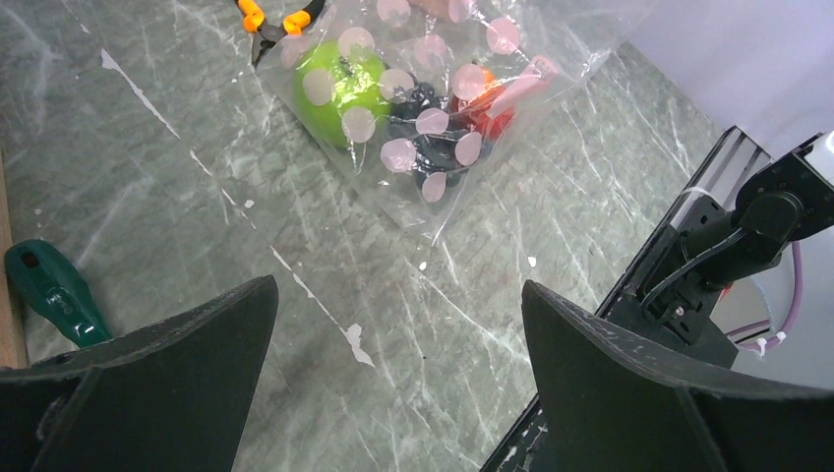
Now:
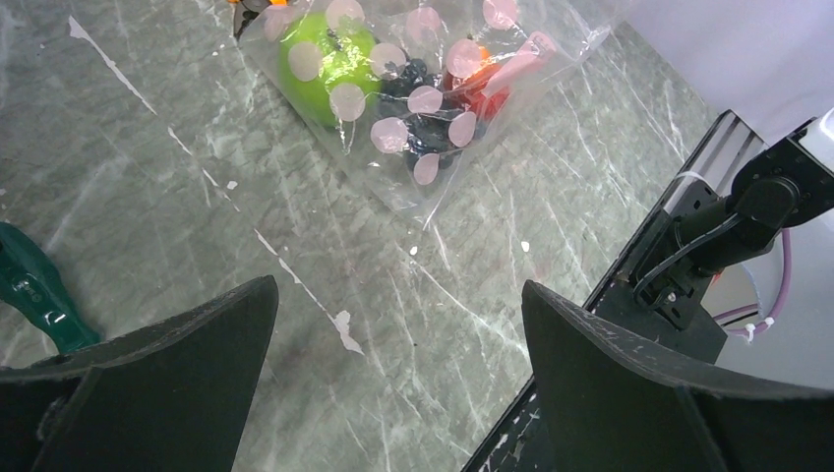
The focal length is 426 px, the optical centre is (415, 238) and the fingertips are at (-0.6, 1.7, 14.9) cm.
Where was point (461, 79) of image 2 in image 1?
[466, 101]
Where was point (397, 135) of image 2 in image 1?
[406, 155]
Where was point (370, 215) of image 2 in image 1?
[380, 232]
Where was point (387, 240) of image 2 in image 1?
[397, 255]
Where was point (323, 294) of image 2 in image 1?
[335, 308]
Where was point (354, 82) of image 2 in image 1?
[365, 105]
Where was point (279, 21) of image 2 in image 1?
[295, 49]
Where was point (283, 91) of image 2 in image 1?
[298, 115]
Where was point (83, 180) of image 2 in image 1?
[111, 200]
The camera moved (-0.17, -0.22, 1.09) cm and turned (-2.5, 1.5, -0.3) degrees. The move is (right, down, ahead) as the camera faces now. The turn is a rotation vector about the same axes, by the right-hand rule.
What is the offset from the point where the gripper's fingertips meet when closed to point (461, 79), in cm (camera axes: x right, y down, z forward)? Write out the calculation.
In image 1: (466, 101)
Lens distortion: small
With the camera's turn undone = (466, 101) rotated by (2.5, -1.5, 0.3) degrees = (456, 81)
Shift in x = 456 - 461 = -5 px, too small to triangulate
Estimated depth ~ 29.6 cm
Right of the camera = (x - centre x) * depth / focal length = (461 - 415) * 29.6 / 426 = 3.2 cm
Down from the camera = (y - centre y) * depth / focal length = (79 - 238) * 29.6 / 426 = -11.0 cm
Offset = (right, down, depth) - fingertips = (3.2, -11.0, 29.6) - (-0.6, 1.7, 14.9) = (3.8, -12.7, 14.7) cm
If I closed now, would that point be between the fingertips? no
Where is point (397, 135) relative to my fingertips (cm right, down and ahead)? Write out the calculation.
In image 1: (406, 155)
Lens distortion: small
With the camera's turn undone = (406, 155) rotated by (2.5, -1.5, 0.3) degrees = (395, 135)
Shift in x = 395 - 397 = -2 px, too small to triangulate
Estimated depth ~ 29.0 cm
Right of the camera = (x - centre x) * depth / focal length = (397 - 415) * 29.0 / 426 = -1.2 cm
Down from the camera = (y - centre y) * depth / focal length = (135 - 238) * 29.0 / 426 = -7.0 cm
Offset = (right, down, depth) - fingertips = (-1.2, -7.0, 29.0) - (-0.6, 1.7, 14.9) = (-0.6, -8.7, 14.1) cm
If I closed now, would that point be between the fingertips? no
